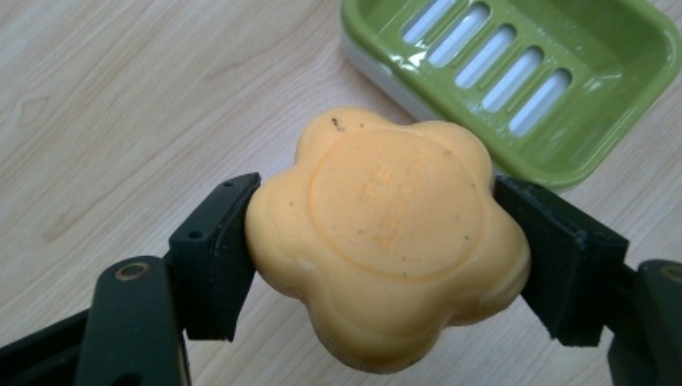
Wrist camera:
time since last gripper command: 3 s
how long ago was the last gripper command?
The last gripper command was 3 s ago.

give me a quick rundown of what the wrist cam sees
A black two-jaw gripper is around a yellow-orange, flower-shaped item with a round raised face and a few dark specks. Behind it, at the upper right, is a green slotted dish with a white base. Everything is over a light wood-grain surface.

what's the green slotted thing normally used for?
holding soap while it drains

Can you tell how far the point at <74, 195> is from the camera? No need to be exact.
7 inches

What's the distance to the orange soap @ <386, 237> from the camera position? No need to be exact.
3 inches

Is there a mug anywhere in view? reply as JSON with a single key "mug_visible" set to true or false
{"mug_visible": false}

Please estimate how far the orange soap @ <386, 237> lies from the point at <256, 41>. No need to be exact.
6 inches

